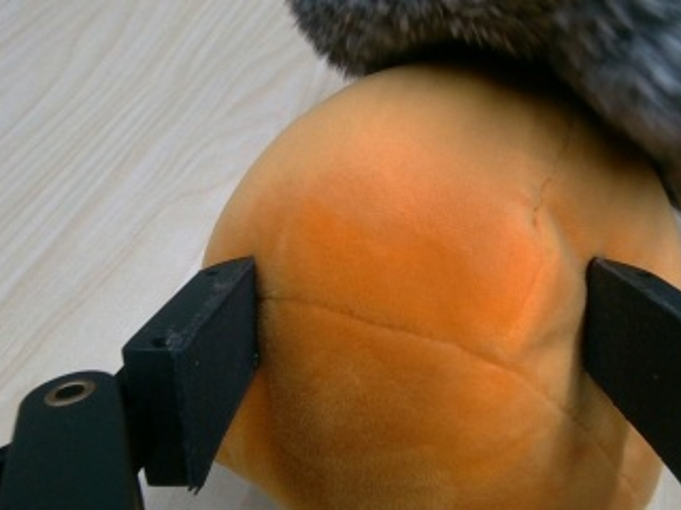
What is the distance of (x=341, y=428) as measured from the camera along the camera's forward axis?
84 mm

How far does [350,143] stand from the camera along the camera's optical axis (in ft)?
0.274

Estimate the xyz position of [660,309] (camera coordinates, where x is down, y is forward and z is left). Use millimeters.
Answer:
(8, 68, -50)

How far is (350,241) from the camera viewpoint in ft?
0.268

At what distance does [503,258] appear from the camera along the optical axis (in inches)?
2.94

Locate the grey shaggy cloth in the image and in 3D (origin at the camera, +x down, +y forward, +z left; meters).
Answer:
[590, 64], at (-0.035, 0.080, -0.045)

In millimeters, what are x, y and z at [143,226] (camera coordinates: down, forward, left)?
(-12, 205, 83)

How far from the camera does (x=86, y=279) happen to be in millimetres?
192

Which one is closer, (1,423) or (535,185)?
(535,185)

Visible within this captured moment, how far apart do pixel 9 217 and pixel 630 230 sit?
235 millimetres

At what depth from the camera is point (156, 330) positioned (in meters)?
0.070

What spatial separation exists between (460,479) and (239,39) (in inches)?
10.58

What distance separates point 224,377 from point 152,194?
0.157 metres

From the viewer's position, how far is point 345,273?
8.2cm

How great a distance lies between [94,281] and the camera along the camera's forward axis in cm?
19.1

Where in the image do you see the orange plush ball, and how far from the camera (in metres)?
(428, 309), 0.077 metres

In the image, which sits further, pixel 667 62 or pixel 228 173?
pixel 228 173

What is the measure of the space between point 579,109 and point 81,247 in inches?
7.59
